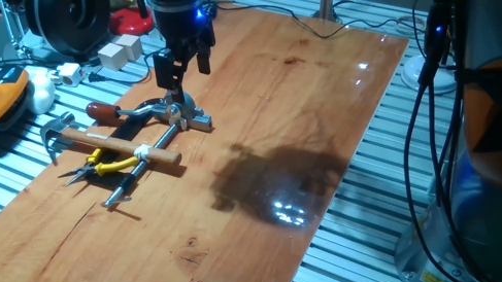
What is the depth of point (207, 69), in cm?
85.2
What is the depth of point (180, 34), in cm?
72.0
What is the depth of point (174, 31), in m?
0.716
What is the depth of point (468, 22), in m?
0.498
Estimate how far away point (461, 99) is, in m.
0.529
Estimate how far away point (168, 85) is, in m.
0.751
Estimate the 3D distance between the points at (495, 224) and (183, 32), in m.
0.527
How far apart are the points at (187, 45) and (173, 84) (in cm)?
6.6
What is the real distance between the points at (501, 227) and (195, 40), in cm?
53.8
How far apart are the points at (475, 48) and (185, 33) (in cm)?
41.4
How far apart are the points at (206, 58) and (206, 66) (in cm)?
1.8
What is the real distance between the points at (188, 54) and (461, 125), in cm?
42.8
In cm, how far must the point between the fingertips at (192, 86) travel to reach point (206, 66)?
4.7
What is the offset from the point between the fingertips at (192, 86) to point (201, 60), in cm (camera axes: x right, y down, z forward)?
1.6, -4.9, 0.6
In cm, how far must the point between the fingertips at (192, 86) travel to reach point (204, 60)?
5.3
